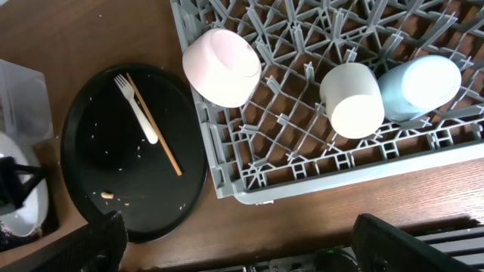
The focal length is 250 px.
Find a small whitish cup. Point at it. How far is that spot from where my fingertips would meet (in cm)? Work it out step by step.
Where the fingertips would meet: at (239, 225), depth ≈ 9.5 cm
Small whitish cup: at (349, 89), depth ≈ 28.1 cm
Ahead = object depth - fingertip depth = 28.1 - 9.5 = 18.6 cm
Right of the fingertips ≈ 12.6 cm
Down from the fingertips ≈ -8.8 cm
Total distance = √(ahead² + right² + down²) = √(18.6² + 12.6² + (-8.8)²) = 24.1 cm
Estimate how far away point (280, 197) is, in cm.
38.8
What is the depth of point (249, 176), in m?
0.419
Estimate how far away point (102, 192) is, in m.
0.534
